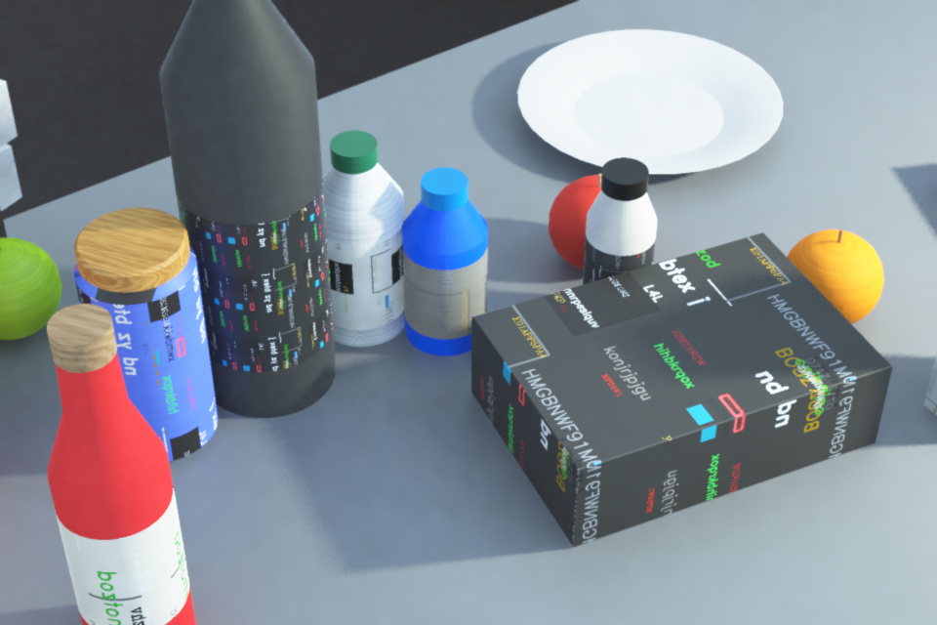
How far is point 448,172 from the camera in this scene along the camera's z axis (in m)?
1.04

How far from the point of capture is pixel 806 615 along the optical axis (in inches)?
36.25

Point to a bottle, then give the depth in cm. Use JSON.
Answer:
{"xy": [363, 242], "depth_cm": 104.0}

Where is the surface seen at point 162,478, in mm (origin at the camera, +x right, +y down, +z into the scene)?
(-153, 83, 813)

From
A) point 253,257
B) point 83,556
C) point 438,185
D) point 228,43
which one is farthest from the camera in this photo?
point 438,185

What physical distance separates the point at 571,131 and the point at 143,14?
172.4 cm

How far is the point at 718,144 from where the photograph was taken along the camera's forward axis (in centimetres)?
126.7

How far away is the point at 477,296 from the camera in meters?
1.07

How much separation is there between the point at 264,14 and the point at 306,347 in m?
0.23

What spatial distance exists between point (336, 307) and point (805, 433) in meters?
0.32

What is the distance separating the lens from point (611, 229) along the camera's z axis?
3.420 ft

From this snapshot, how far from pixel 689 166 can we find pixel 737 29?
24.0 cm

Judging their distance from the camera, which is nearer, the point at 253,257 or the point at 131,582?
the point at 131,582

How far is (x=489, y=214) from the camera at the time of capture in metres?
1.21

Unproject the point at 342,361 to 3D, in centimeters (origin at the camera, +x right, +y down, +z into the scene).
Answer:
(-8.4, 3.3, 108.4)

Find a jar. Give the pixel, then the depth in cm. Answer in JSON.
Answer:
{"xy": [152, 319], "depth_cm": 93.2}

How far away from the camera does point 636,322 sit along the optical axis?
39.91 inches

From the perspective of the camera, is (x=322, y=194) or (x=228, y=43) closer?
(x=228, y=43)

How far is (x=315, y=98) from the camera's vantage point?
935 mm
